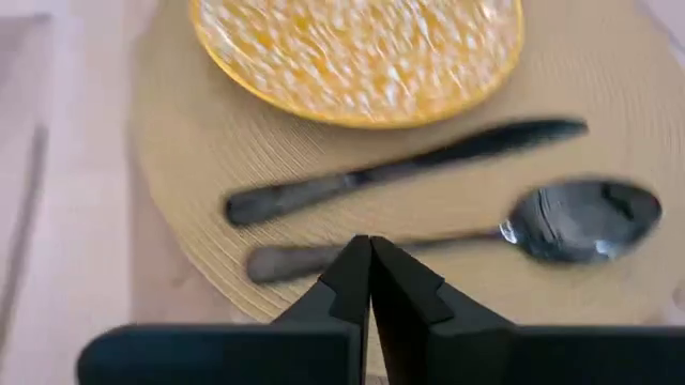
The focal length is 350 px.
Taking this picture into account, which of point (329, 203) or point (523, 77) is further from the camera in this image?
point (523, 77)

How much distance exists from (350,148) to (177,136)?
3.67 inches

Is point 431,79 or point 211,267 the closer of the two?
point 211,267

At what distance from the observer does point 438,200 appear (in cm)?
18.3

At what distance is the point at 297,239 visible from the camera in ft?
0.558

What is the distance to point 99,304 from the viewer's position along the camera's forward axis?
0.153 meters

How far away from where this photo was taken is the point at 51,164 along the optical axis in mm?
176

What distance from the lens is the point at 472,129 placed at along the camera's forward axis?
0.661 feet

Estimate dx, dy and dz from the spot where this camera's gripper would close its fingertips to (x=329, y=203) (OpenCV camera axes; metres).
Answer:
(-0.015, -0.014, 0.069)

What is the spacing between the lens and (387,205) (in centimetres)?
18.0

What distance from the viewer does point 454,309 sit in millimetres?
62

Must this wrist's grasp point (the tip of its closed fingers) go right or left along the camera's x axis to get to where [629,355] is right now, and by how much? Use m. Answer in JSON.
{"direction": "right", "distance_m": 0.019}

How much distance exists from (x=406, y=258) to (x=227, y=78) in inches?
6.51

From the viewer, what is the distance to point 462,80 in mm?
207

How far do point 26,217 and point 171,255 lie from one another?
0.073 m

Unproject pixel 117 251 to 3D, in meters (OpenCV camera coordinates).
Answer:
(-0.103, 0.027, 0.162)

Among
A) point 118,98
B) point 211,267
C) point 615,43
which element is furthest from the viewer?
point 615,43

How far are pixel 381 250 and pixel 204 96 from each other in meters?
0.154

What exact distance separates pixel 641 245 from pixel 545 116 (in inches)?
3.40

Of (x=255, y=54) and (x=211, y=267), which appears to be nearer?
(x=211, y=267)

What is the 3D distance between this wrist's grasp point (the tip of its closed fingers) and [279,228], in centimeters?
7.3

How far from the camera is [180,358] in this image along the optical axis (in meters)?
0.035

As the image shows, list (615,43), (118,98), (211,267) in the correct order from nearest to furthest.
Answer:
(211,267) → (118,98) → (615,43)

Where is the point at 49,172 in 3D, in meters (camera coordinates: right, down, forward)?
(-0.145, -0.011, 0.174)

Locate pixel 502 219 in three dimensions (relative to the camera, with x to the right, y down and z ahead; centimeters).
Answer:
(8.5, 1.3, 18.1)

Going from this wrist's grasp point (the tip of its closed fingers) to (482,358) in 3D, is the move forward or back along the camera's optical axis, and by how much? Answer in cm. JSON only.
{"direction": "back", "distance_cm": 6.8}

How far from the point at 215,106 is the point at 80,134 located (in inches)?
2.79
